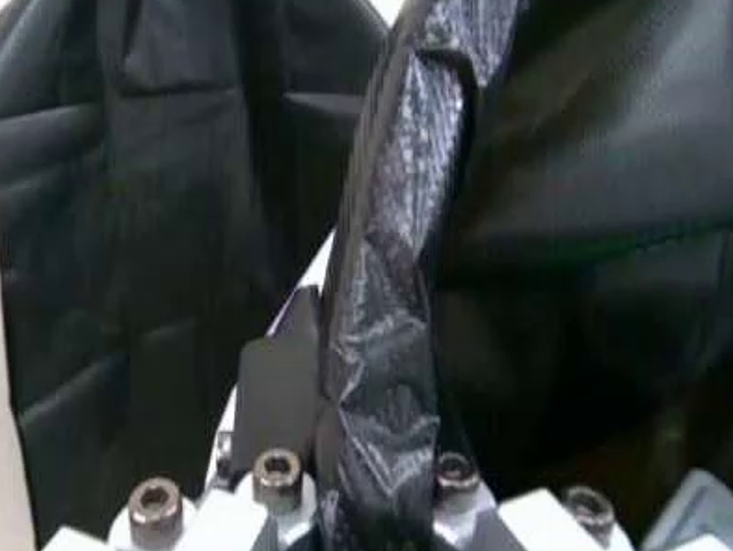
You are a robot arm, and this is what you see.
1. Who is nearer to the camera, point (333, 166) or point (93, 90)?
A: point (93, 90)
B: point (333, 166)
A
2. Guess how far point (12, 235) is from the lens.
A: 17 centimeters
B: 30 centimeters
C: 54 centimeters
B
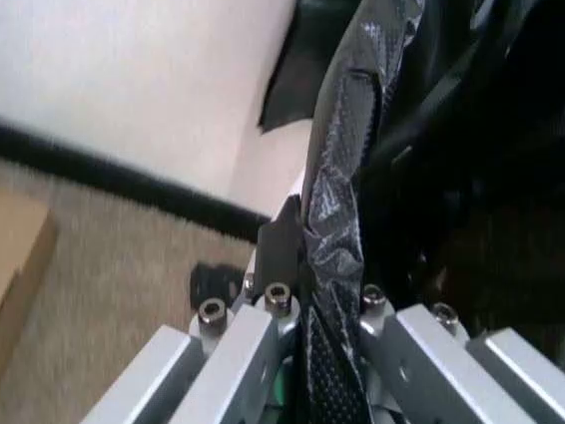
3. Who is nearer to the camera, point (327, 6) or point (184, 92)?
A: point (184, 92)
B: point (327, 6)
B
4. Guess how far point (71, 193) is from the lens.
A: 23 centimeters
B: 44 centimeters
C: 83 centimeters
B
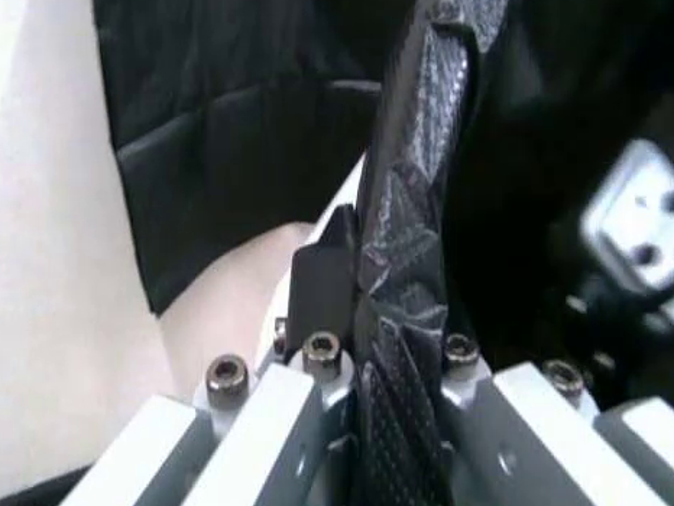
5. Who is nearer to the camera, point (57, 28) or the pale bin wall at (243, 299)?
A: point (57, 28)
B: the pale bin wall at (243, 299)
A
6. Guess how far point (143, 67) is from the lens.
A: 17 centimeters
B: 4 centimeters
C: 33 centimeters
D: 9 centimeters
C
